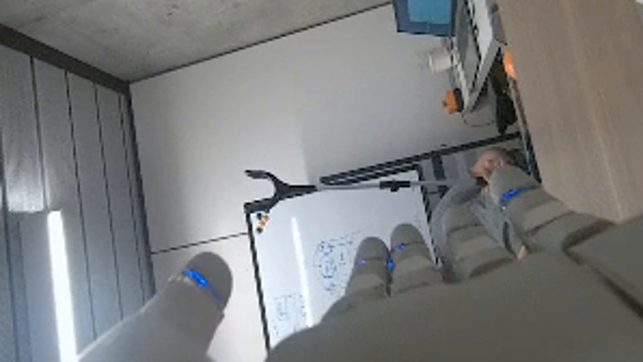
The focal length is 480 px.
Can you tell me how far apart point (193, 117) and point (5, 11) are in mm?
964

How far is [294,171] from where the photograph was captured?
235.1 centimetres

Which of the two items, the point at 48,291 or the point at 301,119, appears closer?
the point at 48,291

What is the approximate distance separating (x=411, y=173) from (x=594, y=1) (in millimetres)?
1753

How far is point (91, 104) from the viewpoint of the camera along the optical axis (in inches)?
87.92

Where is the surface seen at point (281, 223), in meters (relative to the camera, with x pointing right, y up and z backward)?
(-0.182, -0.169, -2.118)

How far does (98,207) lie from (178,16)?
2.881 feet

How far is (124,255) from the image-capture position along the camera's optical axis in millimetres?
2270

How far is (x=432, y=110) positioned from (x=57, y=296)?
5.619 feet

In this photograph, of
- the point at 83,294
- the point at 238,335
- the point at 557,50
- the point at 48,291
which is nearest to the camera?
the point at 557,50

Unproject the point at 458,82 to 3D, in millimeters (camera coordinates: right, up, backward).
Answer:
(601, 402, -2132)

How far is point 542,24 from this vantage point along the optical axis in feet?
1.24

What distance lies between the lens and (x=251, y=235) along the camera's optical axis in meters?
2.14

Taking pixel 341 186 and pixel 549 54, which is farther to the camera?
pixel 341 186

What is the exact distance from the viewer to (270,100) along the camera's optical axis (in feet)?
7.91

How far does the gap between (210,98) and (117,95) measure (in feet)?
1.60

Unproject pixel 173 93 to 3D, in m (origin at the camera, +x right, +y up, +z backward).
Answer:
(-0.800, 0.435, -2.526)

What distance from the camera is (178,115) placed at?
2.51 m

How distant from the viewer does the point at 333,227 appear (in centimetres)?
206.7

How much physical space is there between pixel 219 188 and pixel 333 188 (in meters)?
0.69

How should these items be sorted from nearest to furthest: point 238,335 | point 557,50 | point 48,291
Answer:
point 557,50 < point 48,291 < point 238,335

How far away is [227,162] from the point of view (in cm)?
242.7

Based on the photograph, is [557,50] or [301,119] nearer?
[557,50]
